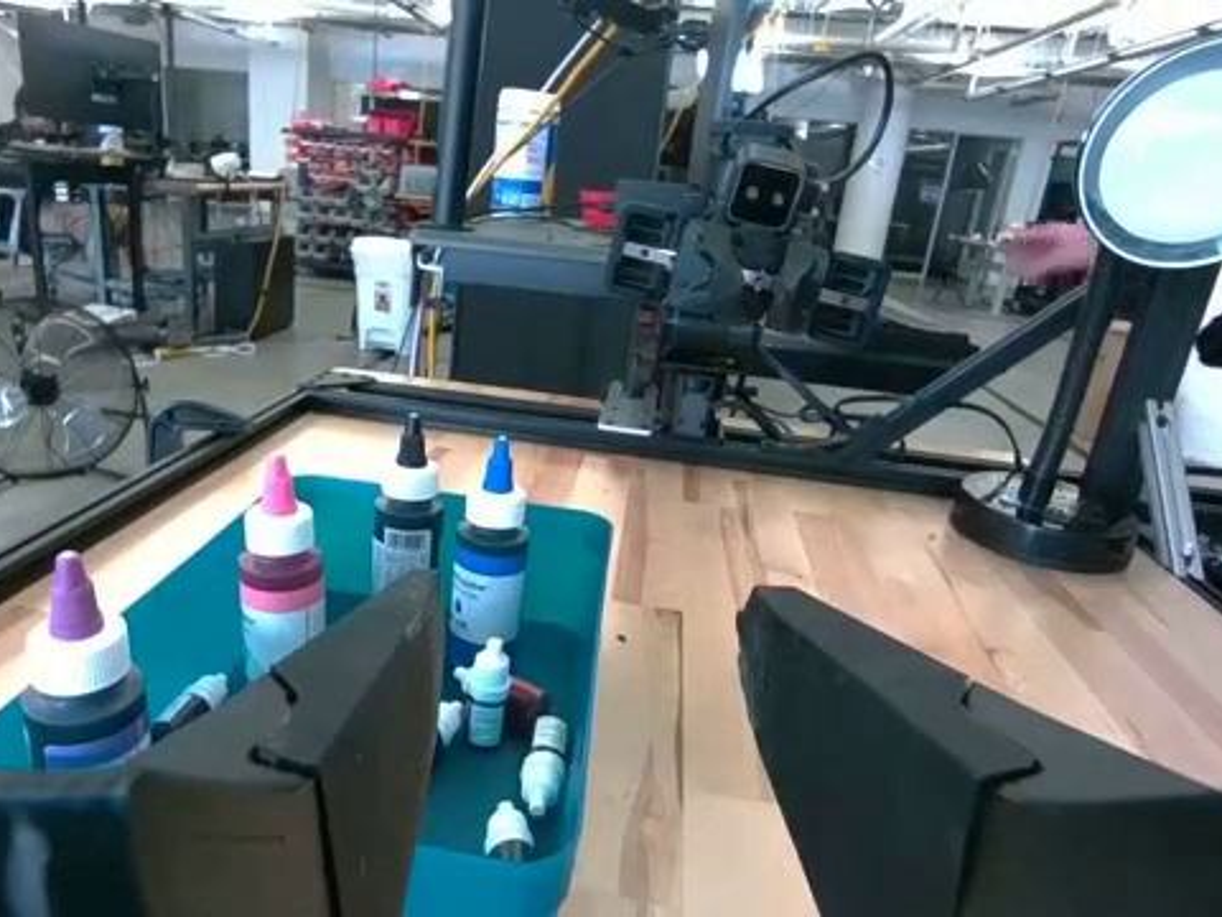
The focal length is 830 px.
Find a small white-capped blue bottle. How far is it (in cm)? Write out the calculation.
Location: (492, 536)
Opposite edges: (457, 548), (526, 554)
Apparent span = √((526 − 457)² + (554 − 548)²) = 69 px
Real span ≈ 3.3 cm
Distance = focal length × real span / apparent span = 830 × 3.3 / 69 = 39.7 cm
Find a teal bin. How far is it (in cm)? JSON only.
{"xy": [187, 615], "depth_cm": 37.0}
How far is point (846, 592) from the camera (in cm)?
55.4
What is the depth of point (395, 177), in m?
4.80
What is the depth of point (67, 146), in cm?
368.5
